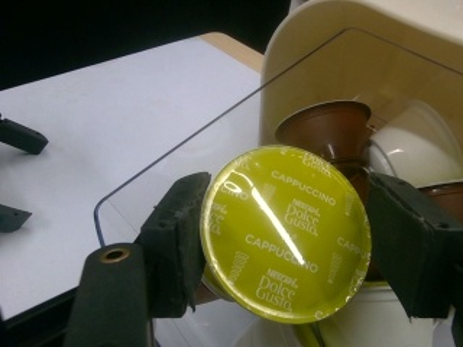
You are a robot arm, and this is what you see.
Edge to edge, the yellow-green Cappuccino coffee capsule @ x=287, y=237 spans 5 cm.
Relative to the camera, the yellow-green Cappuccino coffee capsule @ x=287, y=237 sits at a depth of 9 cm.
